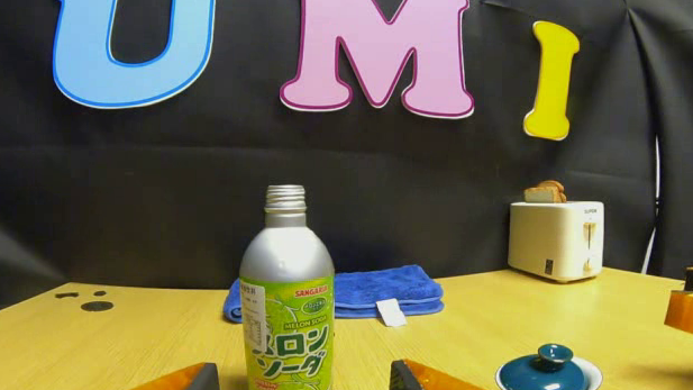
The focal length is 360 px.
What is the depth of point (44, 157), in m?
0.495
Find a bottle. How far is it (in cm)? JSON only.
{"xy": [286, 319], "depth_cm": 20.9}
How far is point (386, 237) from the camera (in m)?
0.597
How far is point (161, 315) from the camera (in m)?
0.459
